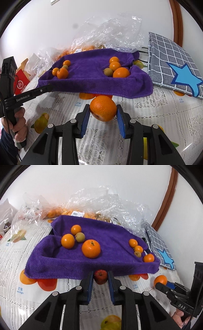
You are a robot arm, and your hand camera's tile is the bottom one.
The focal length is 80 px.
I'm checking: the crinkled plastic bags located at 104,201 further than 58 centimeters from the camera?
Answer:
No
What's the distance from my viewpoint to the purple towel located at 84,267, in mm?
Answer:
126 millimeters
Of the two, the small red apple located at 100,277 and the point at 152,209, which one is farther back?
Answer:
The point at 152,209
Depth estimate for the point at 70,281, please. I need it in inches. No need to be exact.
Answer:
5 inches
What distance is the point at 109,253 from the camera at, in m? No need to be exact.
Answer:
0.21 meters
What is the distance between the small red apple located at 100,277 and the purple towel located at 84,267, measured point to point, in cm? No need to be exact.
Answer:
3 centimeters
